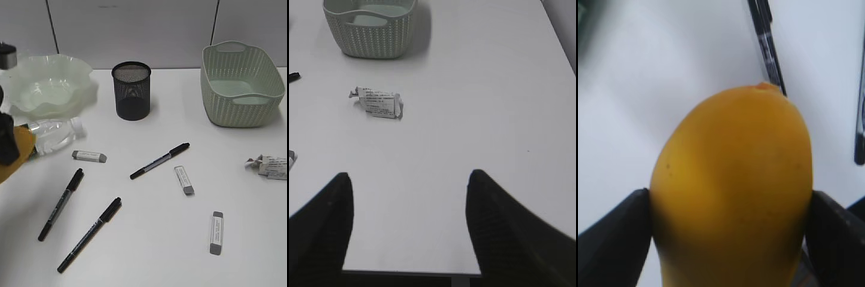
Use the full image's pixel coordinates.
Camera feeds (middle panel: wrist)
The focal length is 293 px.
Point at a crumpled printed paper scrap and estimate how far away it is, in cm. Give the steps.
Location: (376, 102)
Edges: (358, 100), (402, 108)
Apparent size = √((402 - 358)² + (108 - 100)²) = 45 px
Actual size ≈ 6.6 cm
Distance from the camera = focal length × actual size / apparent size = 293 × 6.6 / 45 = 43.0 cm
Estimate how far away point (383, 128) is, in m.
0.434
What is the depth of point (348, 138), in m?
0.422
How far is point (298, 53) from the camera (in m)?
0.533
